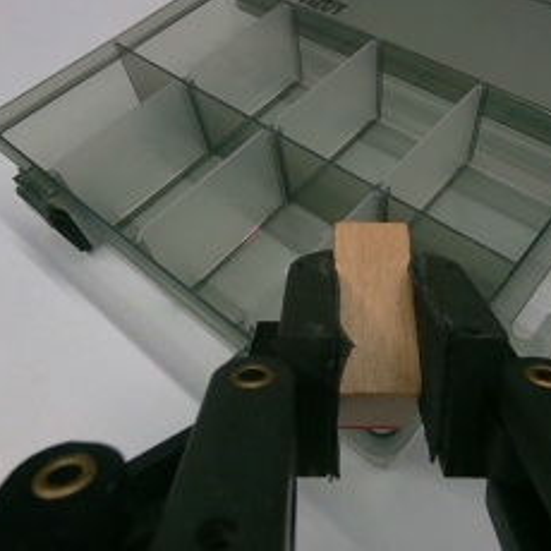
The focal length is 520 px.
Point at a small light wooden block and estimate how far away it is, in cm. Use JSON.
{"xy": [379, 394], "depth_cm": 7.9}
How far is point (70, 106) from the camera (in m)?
0.219
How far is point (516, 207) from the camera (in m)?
0.208
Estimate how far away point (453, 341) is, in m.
0.068
